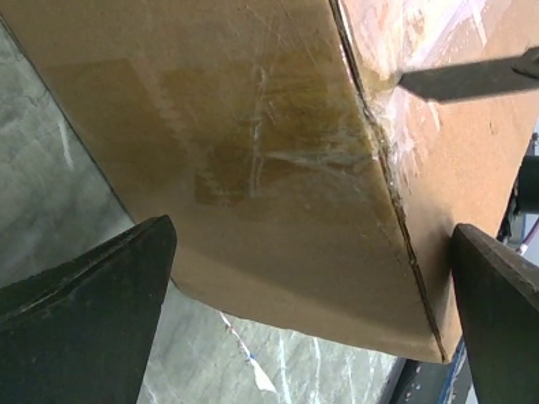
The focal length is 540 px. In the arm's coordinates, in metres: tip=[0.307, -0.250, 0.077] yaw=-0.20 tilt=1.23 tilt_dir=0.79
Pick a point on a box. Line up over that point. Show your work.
Box: pixel (220, 2)
Going straight down, the gripper lands at: (308, 233)
Error right in the picture ≈ -0.049 m
Error up in the picture ≈ 0.048 m
Picture right, in the arm's axes = (cos(yaw), sin(yaw)) = (cos(-0.20), sin(-0.20)) = (0.980, -0.199)
Picture up, in the arm's axes = (-sin(yaw), cos(yaw)) = (0.199, 0.980)
Move = error right × picture right + error up × picture up = -0.049 × (0.980, -0.199) + 0.048 × (0.199, 0.980) = (-0.038, 0.057) m
New position = tip + move = (0.307, -0.250) + (-0.038, 0.057) = (0.269, -0.193) m
Distance to move = √((-0.038)² + 0.057²) = 0.069 m
Lined up to begin with (within 0.02 m)? 0.069 ≥ 0.02, so no
